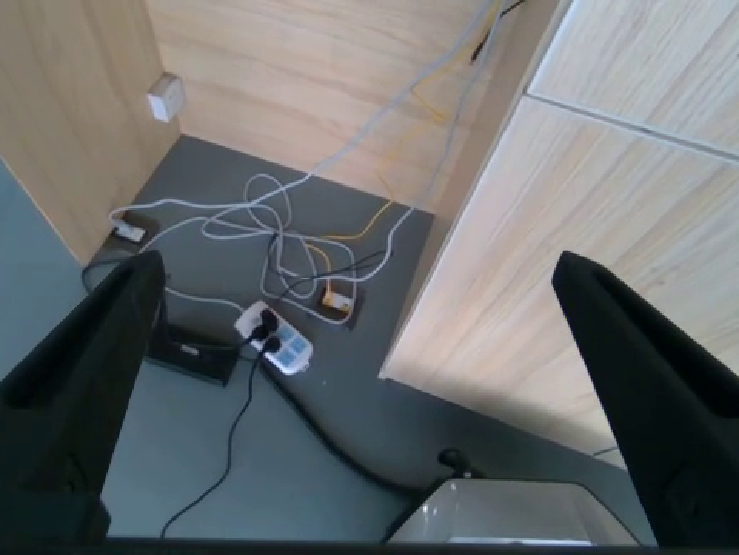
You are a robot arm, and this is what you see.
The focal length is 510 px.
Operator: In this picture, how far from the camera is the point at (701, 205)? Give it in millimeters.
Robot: 468
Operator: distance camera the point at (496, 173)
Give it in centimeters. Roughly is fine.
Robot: 50
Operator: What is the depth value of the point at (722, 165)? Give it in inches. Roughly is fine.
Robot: 17
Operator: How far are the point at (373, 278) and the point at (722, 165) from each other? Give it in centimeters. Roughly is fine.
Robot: 77
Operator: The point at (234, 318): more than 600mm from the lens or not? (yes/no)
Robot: yes
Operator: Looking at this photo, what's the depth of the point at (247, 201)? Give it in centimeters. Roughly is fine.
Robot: 119
